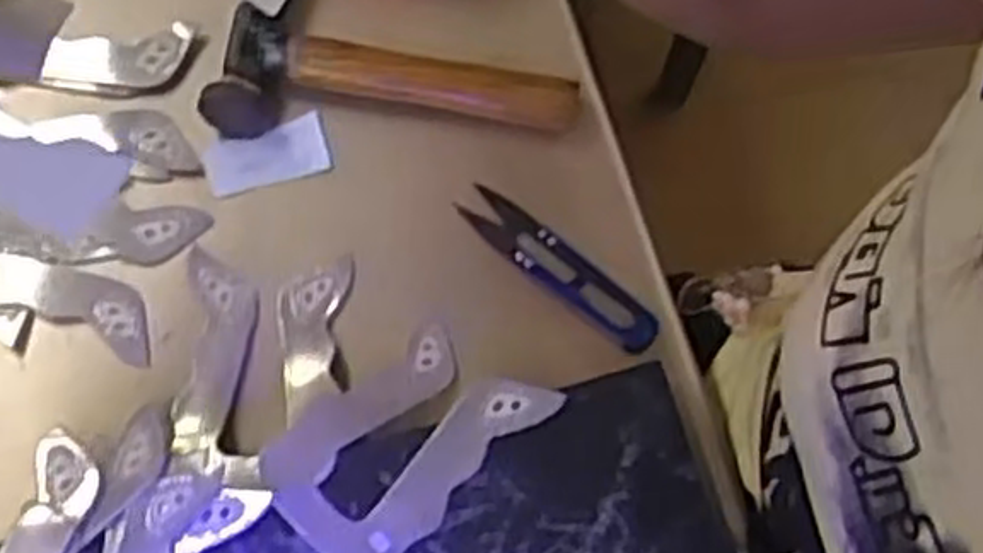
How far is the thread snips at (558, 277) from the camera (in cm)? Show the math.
Edges: (457, 204), (645, 349)
True size ≈ 10.4 cm
Size in pixels = √((645 - 457)² + (349 - 204)²) = 237 px
Focal length ≈ 1170 px
Depth = focal length × true size / size in pixels = 1170 × 10.4 / 237 = 51.3 cm
